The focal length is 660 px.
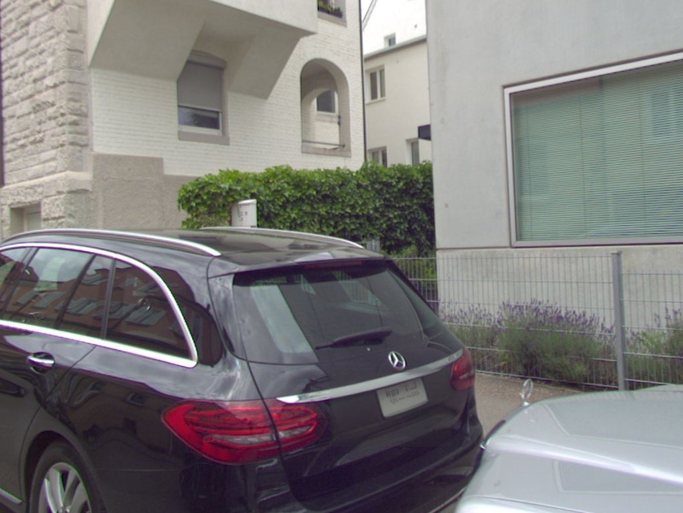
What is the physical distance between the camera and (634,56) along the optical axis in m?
5.98

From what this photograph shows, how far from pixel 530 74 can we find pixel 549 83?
23 cm

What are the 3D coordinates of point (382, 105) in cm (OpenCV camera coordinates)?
(159, -565, 2527)

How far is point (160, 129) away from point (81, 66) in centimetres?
176

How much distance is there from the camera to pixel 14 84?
12.4 metres

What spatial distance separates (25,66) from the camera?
12.1 meters

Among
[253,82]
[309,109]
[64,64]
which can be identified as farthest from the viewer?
[309,109]

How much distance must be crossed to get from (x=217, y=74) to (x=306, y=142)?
2.88 m

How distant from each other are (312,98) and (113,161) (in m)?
7.30

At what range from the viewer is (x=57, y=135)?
442 inches

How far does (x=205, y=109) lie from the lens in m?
13.2

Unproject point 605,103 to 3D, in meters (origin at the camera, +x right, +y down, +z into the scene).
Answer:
(7.55, -4.25, 18.58)

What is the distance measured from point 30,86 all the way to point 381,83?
16.0m

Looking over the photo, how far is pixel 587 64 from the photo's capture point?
6.31 m

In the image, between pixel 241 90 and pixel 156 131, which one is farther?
pixel 241 90

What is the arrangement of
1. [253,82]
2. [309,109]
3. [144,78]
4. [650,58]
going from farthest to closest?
[309,109]
[253,82]
[144,78]
[650,58]

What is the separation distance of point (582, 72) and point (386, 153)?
62.2ft

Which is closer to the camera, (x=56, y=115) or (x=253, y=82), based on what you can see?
(x=56, y=115)

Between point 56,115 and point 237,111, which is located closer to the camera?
point 56,115

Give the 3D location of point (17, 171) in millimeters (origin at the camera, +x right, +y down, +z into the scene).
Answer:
(-6063, -1537, 12421)

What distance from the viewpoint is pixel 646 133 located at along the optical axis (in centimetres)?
1793

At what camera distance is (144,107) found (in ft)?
39.6

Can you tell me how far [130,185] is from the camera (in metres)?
11.7
